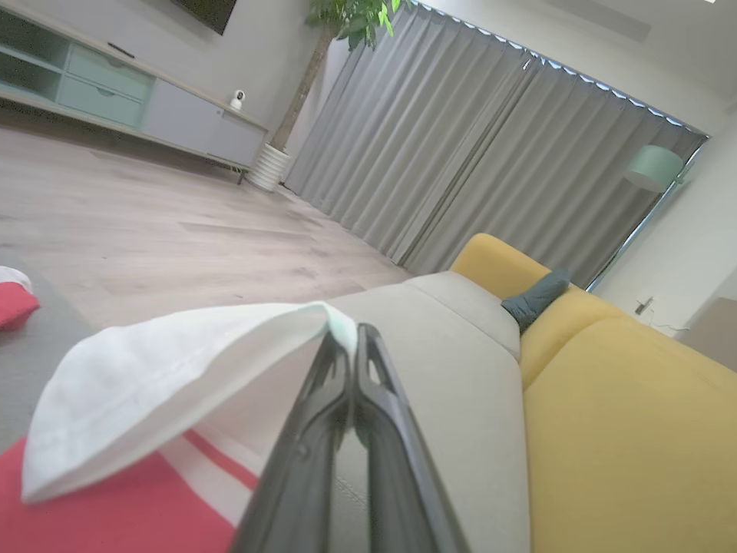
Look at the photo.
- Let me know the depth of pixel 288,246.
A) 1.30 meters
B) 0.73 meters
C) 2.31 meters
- C
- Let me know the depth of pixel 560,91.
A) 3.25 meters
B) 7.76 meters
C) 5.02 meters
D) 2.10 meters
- A
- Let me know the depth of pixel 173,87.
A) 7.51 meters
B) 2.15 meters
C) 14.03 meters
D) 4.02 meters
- B
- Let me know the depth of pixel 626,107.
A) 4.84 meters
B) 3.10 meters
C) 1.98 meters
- B
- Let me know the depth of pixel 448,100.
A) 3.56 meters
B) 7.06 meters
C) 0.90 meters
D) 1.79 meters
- A
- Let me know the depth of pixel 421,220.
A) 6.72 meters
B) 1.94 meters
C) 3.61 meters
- C
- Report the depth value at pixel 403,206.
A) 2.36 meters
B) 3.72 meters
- B
